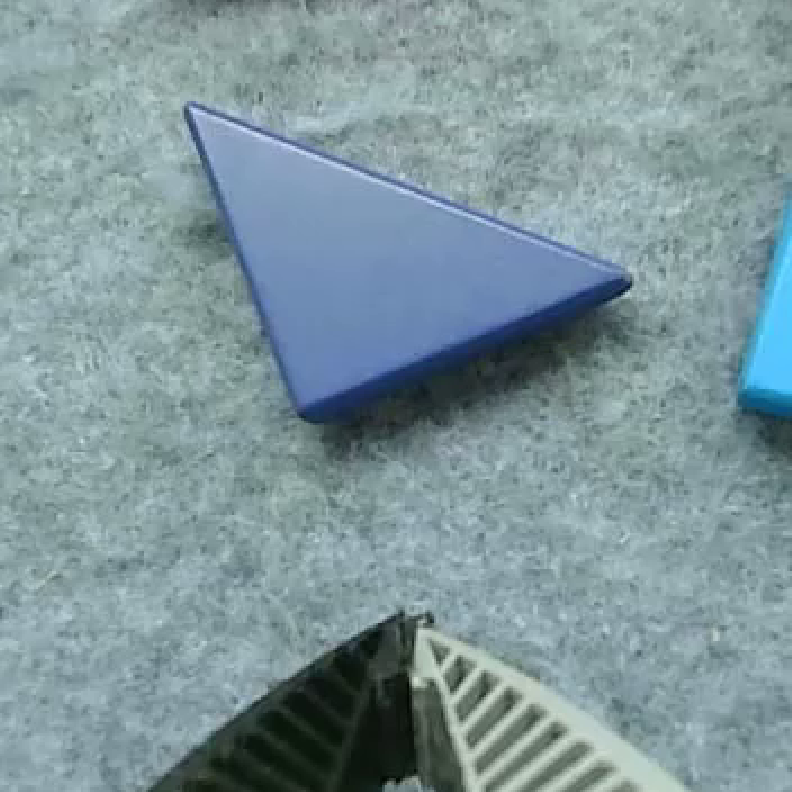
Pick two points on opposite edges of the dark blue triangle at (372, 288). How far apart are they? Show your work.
Real size ≈ 3.2 cm
Endpoints: (322, 419), (412, 186)
Size in pixels = √((412 − 322)² + (419 − 186)²) = 250 px
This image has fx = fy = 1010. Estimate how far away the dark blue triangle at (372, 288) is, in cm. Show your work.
Depth = focal length × real size ÷ size in pixels = 1010 × 3.2 ÷ 250 = 12.9 cm
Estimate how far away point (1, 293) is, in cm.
14.9
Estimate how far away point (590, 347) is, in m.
0.136
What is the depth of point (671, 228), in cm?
13.6
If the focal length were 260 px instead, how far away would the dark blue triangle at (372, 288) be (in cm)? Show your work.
Depth = focal length × real size ÷ size in pixels = 260 × 3.2 ÷ 250 = 3.3 cm
